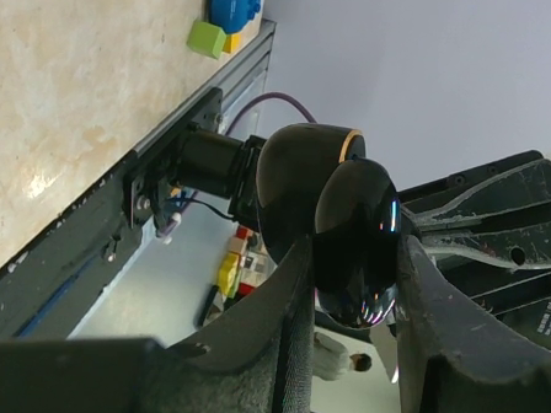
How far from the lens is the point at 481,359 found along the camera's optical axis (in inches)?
2.57

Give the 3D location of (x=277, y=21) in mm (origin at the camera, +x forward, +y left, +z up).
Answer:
(774, -4, 271)

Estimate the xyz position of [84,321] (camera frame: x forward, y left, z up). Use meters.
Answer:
(0.484, 0.159, -0.097)

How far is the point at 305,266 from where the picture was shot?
11.8 centimetres

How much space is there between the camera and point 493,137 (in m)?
0.765

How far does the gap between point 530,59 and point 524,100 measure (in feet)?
0.202

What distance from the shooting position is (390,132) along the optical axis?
82.0 cm

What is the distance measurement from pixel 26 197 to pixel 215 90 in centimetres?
29.6

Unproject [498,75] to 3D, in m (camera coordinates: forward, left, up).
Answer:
(0.709, -0.316, 0.186)

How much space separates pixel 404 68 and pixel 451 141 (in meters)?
0.141

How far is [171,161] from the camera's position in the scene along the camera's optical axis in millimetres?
533

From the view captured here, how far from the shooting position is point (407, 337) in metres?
0.102

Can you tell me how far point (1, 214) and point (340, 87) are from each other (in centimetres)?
56.7

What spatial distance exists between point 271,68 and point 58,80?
0.520 m

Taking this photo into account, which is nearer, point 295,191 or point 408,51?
point 295,191

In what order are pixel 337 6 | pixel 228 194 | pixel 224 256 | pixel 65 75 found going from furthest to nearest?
1. pixel 224 256
2. pixel 337 6
3. pixel 228 194
4. pixel 65 75

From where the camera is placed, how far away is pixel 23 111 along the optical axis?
12.46 inches

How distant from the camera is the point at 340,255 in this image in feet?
0.429

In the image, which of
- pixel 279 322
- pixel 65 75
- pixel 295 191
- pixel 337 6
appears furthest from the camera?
pixel 337 6

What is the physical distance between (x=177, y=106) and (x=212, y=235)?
13.07 inches

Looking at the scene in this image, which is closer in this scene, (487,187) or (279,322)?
(279,322)

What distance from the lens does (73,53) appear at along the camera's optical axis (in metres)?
0.340

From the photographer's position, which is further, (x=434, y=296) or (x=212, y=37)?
(x=212, y=37)
